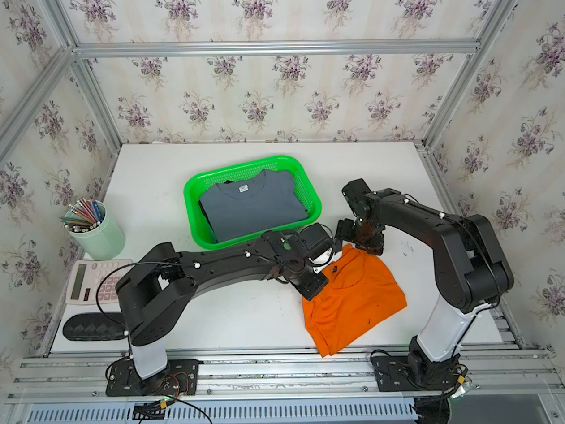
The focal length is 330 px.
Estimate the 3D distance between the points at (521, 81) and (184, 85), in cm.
97.2
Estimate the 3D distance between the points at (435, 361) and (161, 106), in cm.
105.3
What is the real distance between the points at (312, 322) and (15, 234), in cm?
75.0
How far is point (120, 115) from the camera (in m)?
1.186
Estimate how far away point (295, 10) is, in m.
0.919
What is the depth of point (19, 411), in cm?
71.4
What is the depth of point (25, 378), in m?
0.763
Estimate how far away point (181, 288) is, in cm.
44.3
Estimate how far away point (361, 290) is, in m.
0.872
